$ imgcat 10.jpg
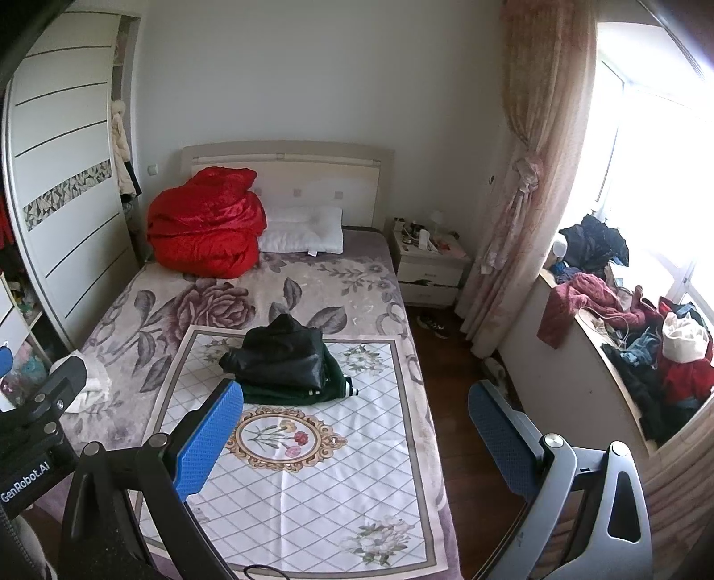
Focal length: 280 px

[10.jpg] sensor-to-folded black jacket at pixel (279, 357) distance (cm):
83
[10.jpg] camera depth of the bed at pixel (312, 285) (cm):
130
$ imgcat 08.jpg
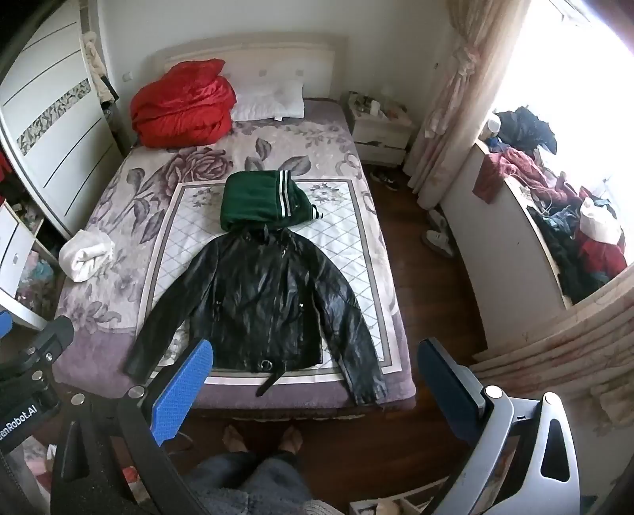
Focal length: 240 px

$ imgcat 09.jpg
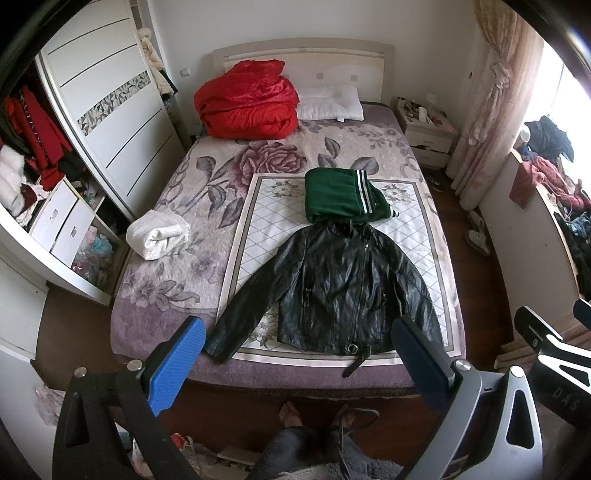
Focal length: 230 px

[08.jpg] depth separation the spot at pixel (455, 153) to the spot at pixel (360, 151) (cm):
50
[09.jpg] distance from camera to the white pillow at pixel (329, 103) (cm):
137
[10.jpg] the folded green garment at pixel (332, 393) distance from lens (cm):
82
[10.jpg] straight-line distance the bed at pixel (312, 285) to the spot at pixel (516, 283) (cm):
105
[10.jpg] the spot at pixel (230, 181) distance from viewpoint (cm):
129
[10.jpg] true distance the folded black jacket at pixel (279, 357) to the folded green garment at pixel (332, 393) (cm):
20
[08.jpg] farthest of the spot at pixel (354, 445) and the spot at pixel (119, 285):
spot at pixel (354, 445)
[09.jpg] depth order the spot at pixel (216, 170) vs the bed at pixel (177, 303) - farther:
spot at pixel (216, 170)
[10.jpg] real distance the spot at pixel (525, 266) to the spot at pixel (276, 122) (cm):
169
